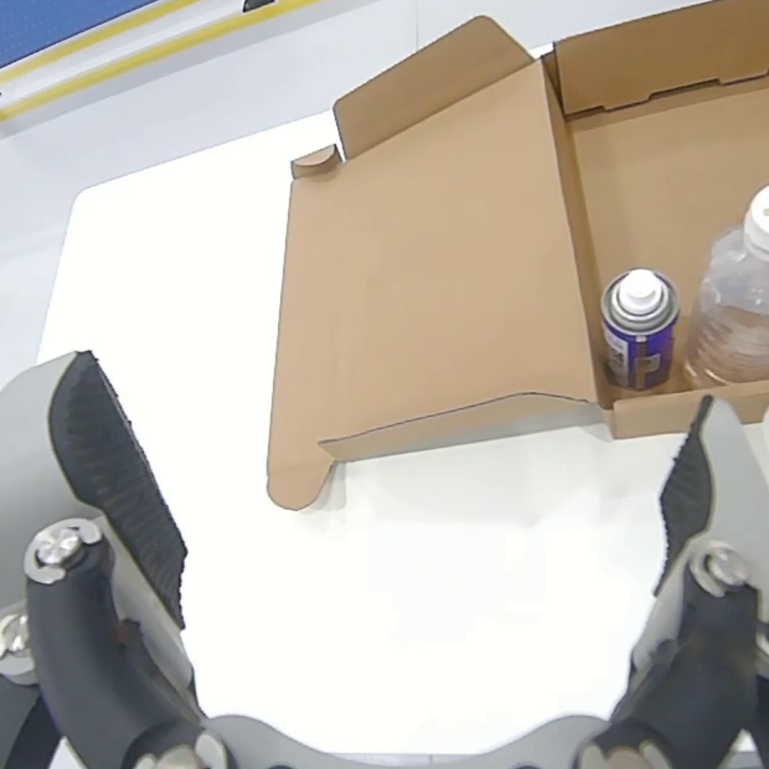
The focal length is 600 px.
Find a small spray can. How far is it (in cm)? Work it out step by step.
Location: (640, 306)
Opposite edges: (605, 333), (674, 325)
Size in the image = sqrt((674 - 605)^2 + (333 - 325)^2) = 69 px
Actual size ≈ 3.9 cm
Distance from the camera = focal length * actual size / size in the image = 600 * 3.9 / 69 = 33.9 cm
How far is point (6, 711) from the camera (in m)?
0.079
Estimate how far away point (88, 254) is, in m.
0.671
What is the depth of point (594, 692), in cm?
36.4
